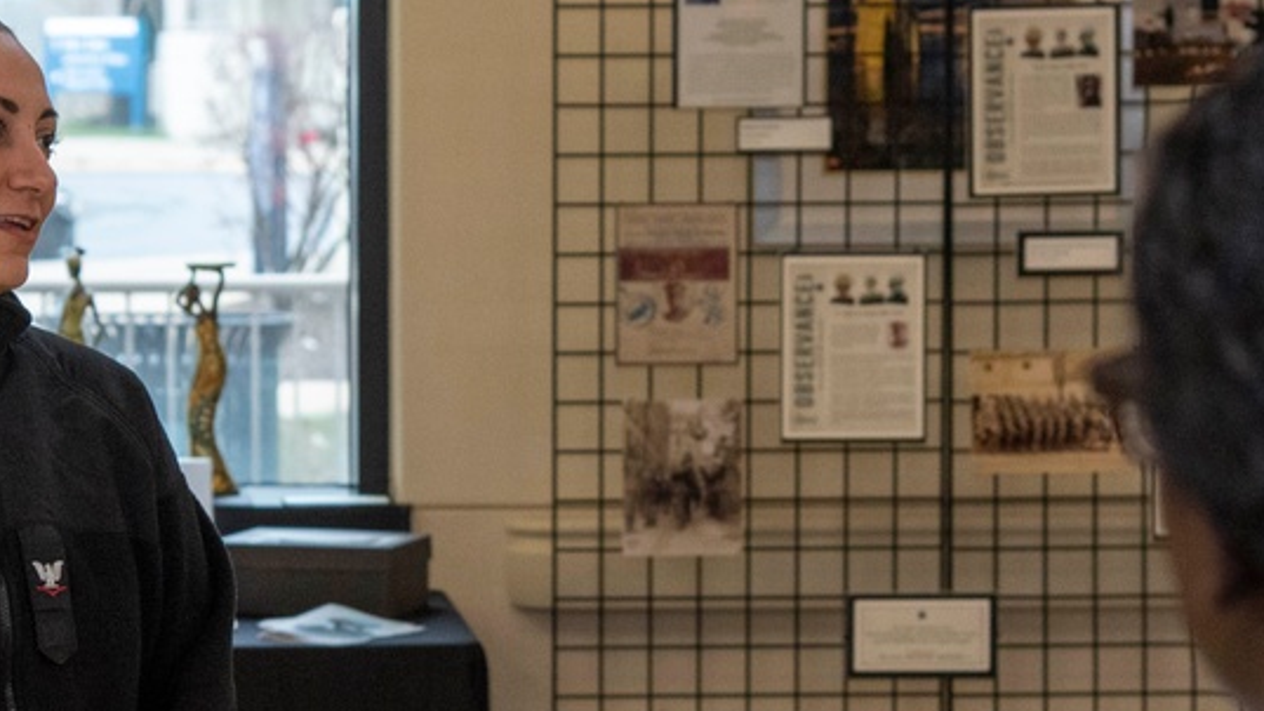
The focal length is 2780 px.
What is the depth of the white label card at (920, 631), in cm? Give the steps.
Edges: (848, 636), (993, 636)
Physical span ≈ 23.3 cm
Span in pixels = 993 - 848 = 145 px
Distance = focal length × physical span / span in pixels = 2780 × 23.3 / 145 = 446.7 cm
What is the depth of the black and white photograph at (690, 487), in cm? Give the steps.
Edges: (683, 399), (683, 557)
Physical span ≈ 26.3 cm
Span in pixels = 557 - 399 = 158 px
Distance = focal length × physical span / span in pixels = 2780 × 26.3 / 158 = 462.7 cm
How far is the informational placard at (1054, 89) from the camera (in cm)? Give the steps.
Edges: (1045, 6), (1045, 196)
Physical span ≈ 30.6 cm
Span in pixels = 196 - 6 = 190 px
Distance = focal length × physical span / span in pixels = 2780 × 30.6 / 190 = 447.7 cm
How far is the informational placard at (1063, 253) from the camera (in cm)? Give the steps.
Edges: (1017, 253), (1121, 253)
Physical span ≈ 16.5 cm
Span in pixels = 1121 - 1017 = 104 px
Distance = focal length × physical span / span in pixels = 2780 × 16.5 / 104 = 441.1 cm
